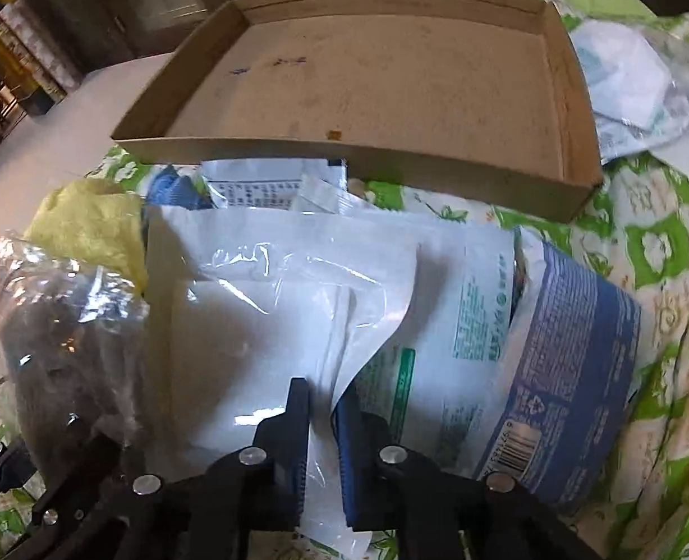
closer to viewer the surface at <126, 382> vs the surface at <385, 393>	The surface at <126, 382>
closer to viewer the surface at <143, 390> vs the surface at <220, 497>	The surface at <220, 497>
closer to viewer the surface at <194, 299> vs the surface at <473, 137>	The surface at <194, 299>
